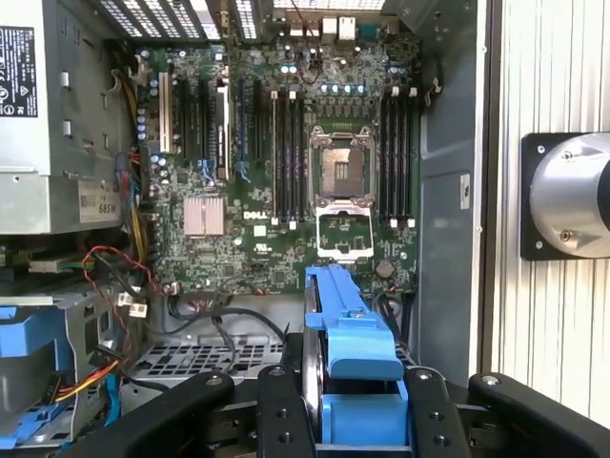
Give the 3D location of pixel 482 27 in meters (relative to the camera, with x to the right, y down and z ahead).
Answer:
(0.140, -0.163, 0.294)

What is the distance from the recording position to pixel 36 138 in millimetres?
279

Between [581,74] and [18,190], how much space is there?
622 millimetres

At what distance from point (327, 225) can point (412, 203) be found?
0.105 meters

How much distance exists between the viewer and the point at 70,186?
310 mm

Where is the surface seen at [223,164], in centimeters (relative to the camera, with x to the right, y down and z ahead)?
(-7.8, -6.7, 36.5)

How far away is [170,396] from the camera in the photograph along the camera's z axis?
0.323ft

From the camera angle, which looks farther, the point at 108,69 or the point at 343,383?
the point at 108,69

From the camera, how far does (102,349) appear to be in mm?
303

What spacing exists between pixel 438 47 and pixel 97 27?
33.7 centimetres

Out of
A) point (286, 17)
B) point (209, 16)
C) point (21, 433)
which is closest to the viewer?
point (21, 433)

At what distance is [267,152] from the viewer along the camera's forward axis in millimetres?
434

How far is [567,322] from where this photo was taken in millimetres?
497

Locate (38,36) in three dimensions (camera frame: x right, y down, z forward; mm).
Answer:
(-195, -145, 274)

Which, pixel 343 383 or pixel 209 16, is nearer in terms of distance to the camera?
pixel 343 383

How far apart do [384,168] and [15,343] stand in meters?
0.391

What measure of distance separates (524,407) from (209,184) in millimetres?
389

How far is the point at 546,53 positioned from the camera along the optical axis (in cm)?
46.8

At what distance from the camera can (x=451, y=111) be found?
1.211 feet

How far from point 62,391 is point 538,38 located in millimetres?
620

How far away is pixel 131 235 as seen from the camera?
0.370 meters

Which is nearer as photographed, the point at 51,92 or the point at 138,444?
the point at 138,444

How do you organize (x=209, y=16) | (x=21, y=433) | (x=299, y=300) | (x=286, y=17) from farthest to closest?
1. (x=299, y=300)
2. (x=286, y=17)
3. (x=209, y=16)
4. (x=21, y=433)
